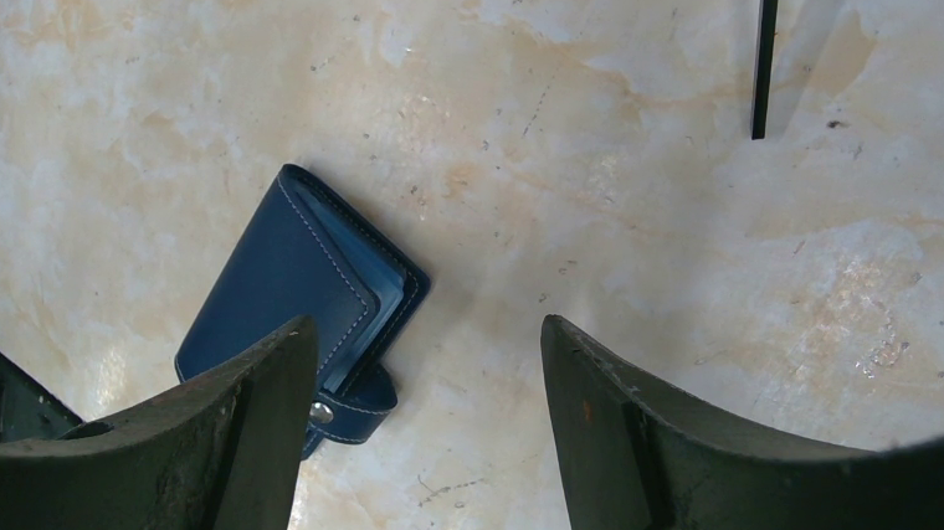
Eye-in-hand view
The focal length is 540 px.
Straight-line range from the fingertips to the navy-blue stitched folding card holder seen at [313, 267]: 6 centimetres.
